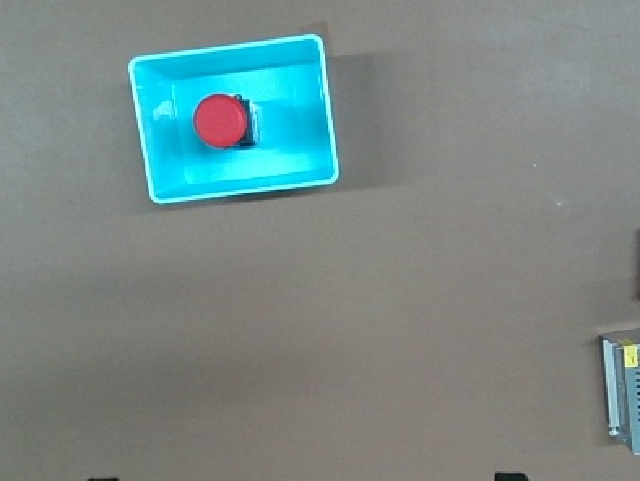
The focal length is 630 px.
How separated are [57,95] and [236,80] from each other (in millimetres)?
153

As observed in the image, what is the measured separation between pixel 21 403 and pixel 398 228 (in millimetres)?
380

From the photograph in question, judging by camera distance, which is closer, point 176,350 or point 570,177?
point 570,177

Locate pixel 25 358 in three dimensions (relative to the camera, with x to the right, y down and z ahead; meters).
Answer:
(-0.267, 0.107, 0.580)

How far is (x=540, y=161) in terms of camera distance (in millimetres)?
526

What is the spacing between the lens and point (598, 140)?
1.707 feet

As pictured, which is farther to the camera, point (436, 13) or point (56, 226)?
point (56, 226)

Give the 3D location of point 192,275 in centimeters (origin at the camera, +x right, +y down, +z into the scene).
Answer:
(-11.1, 3.1, 55.9)

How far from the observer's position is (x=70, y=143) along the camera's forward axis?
54.9 cm

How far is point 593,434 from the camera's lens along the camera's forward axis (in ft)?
1.829

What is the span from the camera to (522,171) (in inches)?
20.80

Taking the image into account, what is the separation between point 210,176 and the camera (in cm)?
54.6

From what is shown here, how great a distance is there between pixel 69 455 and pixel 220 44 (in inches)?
15.67

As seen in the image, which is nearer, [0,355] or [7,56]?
[7,56]

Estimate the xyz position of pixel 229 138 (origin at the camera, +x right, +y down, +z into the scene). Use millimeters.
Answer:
(-65, -73, 462)

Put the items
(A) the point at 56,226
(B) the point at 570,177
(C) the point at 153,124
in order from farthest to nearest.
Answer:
1. (A) the point at 56,226
2. (B) the point at 570,177
3. (C) the point at 153,124

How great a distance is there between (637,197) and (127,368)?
47.4 centimetres

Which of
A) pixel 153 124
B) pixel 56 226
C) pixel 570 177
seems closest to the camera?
pixel 153 124

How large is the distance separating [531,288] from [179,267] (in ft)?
1.015

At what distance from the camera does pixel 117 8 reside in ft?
1.741

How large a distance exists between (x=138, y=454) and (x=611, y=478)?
43.8 centimetres

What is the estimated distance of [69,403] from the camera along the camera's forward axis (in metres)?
0.584

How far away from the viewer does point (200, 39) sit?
530mm
